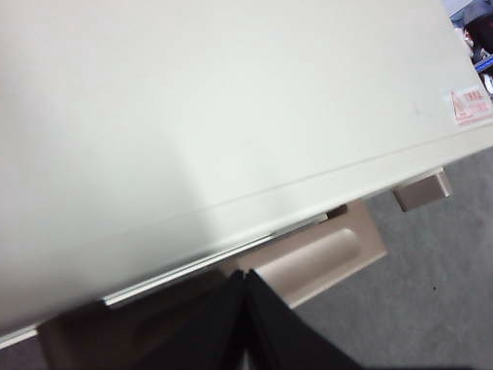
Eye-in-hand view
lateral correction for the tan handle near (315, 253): right
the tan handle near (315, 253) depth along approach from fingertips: 3.9 cm
